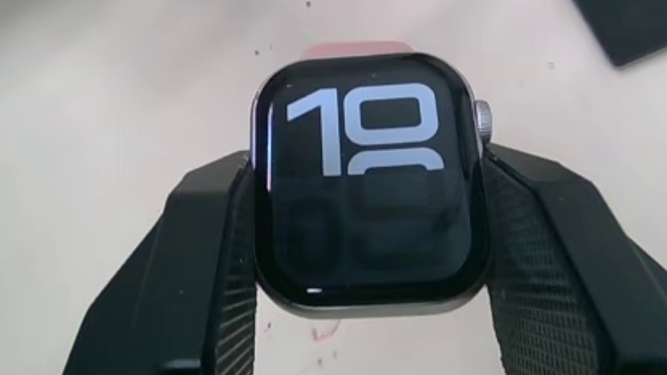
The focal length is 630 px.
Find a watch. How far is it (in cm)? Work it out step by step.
Location: (366, 143)
Opposite edges: (367, 56), (377, 312)
Span in pixels = sqrt((377 - 367)^2 + (312 - 56)^2) = 256 px
True span ≈ 3.8 cm
Depth = focal length * true span / span in pixels = 630 * 3.8 / 256 = 9.4 cm
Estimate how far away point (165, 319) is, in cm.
6.1
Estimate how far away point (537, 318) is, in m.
0.074
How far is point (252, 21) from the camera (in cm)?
22.8
